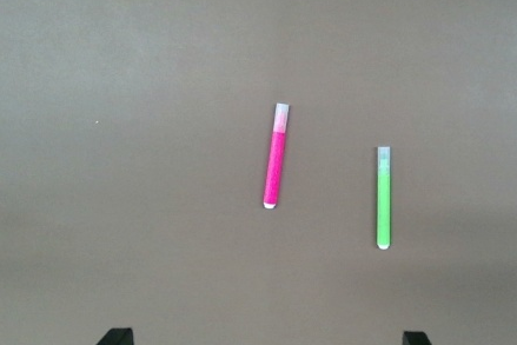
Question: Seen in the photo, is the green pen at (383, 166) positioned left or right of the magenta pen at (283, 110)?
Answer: right

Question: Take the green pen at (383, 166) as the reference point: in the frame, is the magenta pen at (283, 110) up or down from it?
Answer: up

